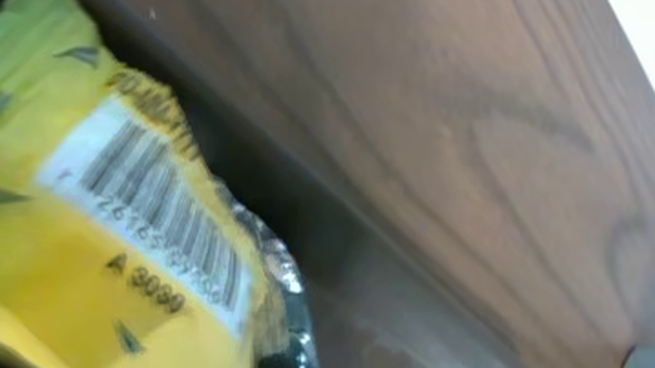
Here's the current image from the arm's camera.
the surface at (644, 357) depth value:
29.9 cm
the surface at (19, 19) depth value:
7.1 cm
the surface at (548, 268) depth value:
24.0 cm
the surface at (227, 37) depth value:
12.3 cm
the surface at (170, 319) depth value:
6.8 cm
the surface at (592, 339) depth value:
27.3 cm
